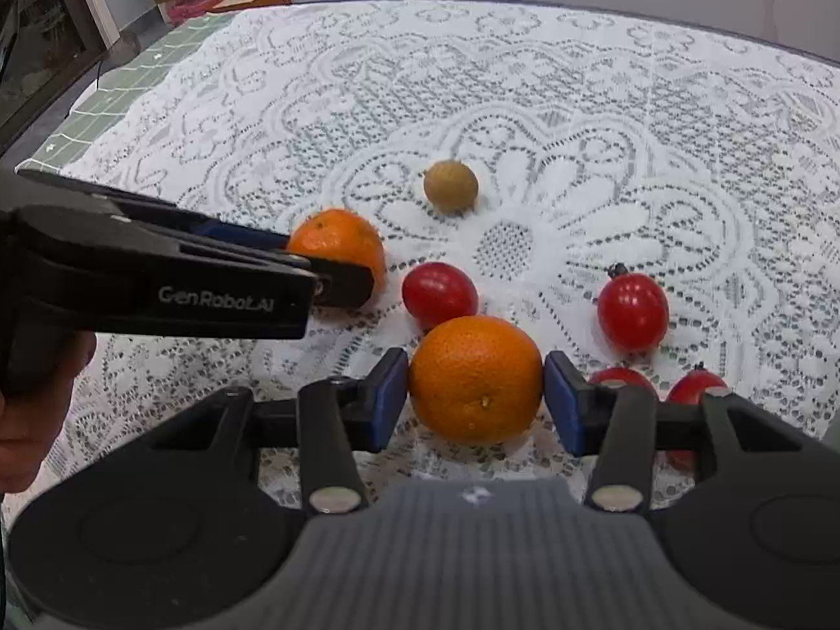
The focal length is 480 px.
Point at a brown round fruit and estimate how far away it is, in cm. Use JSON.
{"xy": [450, 187], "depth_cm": 24.2}
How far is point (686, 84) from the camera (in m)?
0.320
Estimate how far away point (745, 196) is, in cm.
24.4
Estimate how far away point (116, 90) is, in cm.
46.2
